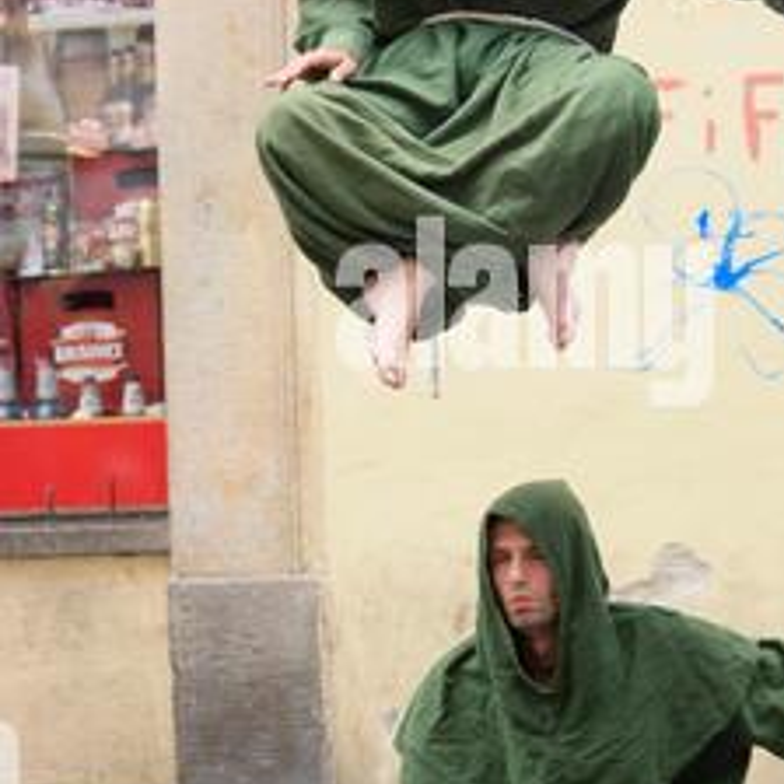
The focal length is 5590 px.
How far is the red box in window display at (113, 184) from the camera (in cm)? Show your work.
Edge pixels: (69, 183), (158, 183)
Real span: about 25.2 cm
Span in the image = 158 - 69 = 89 px
Depth = focal length * real span / span in the image = 5590 * 25.2 / 89 = 1582.8 cm
